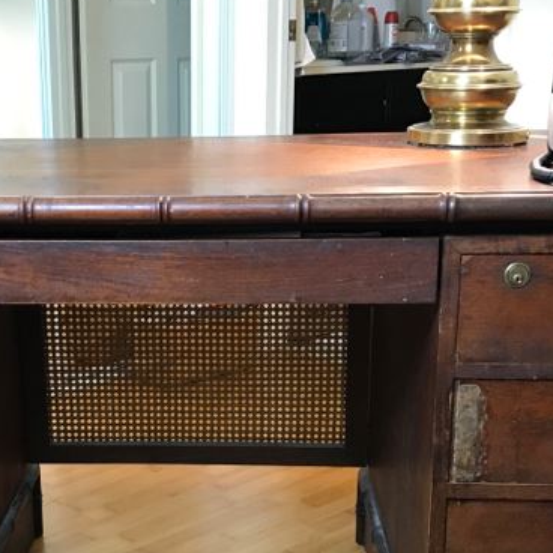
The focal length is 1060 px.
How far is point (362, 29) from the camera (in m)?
3.90
